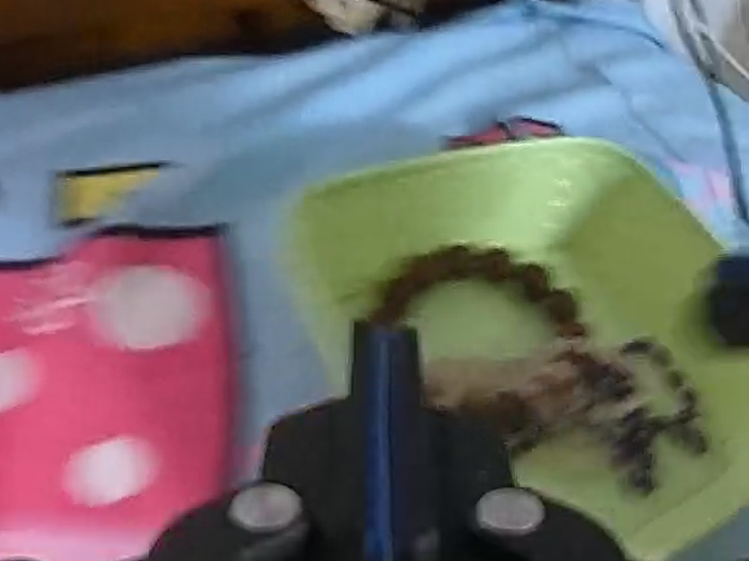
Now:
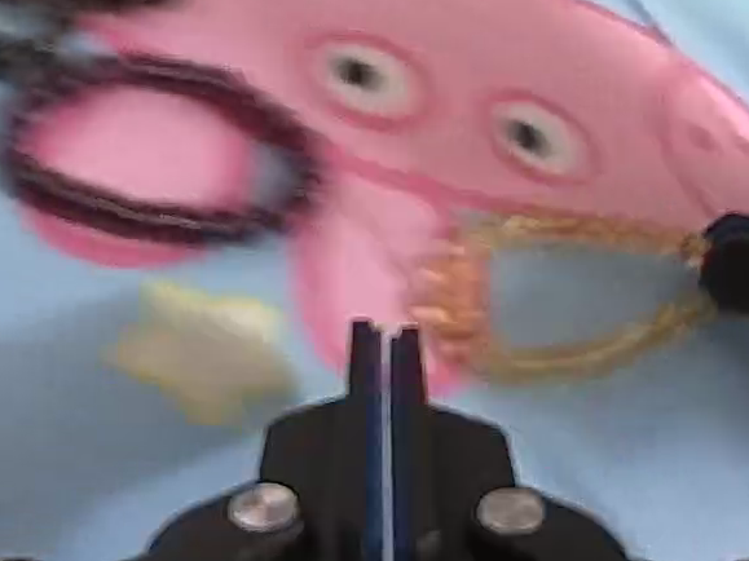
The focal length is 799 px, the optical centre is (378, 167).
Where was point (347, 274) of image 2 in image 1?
out of view
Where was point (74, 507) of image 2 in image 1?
out of view
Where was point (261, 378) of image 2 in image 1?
out of view
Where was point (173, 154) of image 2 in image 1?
out of view
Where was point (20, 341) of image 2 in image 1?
out of view
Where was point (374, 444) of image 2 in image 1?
on the gripper
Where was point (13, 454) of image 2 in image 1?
out of view
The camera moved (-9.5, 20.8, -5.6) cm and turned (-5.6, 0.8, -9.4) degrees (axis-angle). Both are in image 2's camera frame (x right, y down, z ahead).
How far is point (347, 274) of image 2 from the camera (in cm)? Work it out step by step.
Match in image 1: out of view, so can't triangulate
Depth by eye ≈ 15.1 cm
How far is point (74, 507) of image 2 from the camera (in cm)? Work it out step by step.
Match in image 1: out of view, so can't triangulate
Depth by eye ≈ 10.5 cm
